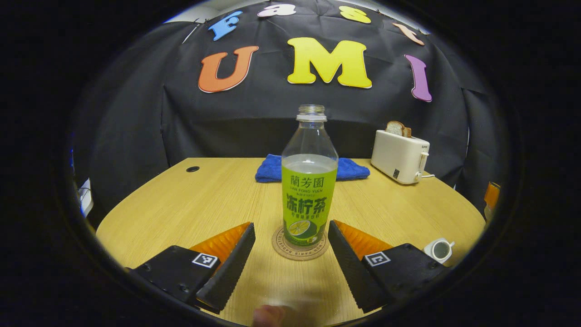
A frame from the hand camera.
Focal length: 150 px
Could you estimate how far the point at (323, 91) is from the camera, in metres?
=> The camera is 0.383 m from the point at (323, 91).
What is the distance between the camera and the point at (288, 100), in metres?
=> It's 0.401 m away.
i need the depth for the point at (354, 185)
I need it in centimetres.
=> It's 28.9 cm away.
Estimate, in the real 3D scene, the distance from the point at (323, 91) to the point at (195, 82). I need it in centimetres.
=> Close to 48.6 cm.
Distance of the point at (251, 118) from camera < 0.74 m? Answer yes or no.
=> yes
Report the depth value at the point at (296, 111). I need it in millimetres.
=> Approximately 411 mm.
